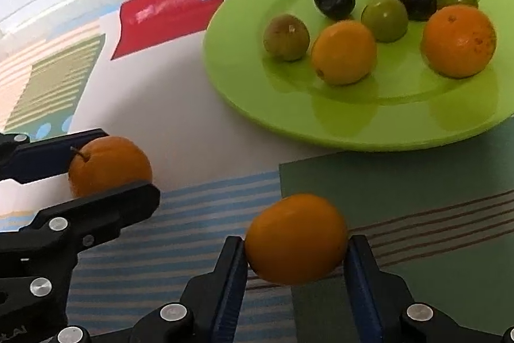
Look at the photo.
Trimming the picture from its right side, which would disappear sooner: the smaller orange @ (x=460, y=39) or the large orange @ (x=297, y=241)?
the smaller orange
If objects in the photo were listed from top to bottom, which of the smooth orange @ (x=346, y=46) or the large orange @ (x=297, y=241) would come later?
the large orange
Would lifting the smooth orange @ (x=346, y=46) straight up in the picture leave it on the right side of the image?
yes
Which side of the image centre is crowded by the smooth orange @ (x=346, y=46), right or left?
right
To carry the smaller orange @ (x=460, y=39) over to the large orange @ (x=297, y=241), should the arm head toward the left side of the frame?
yes
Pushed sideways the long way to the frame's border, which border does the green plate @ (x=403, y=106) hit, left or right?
left
